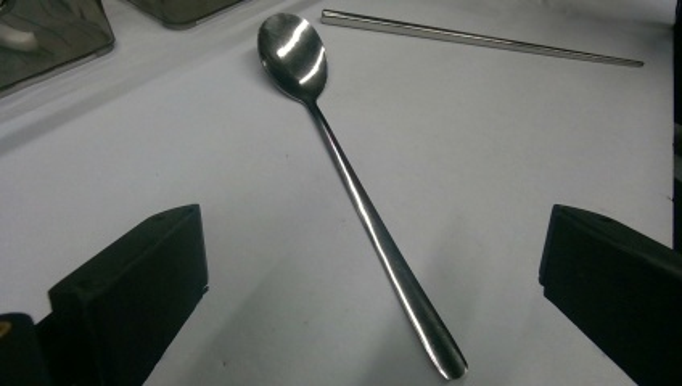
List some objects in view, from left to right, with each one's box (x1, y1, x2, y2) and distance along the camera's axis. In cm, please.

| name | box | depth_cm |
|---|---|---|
| transparent plastic container | [0, 0, 114, 96] | 14.9 |
| metal spoon | [257, 13, 466, 380] | 17.9 |
| metal chopstick | [322, 10, 643, 68] | 22.8 |

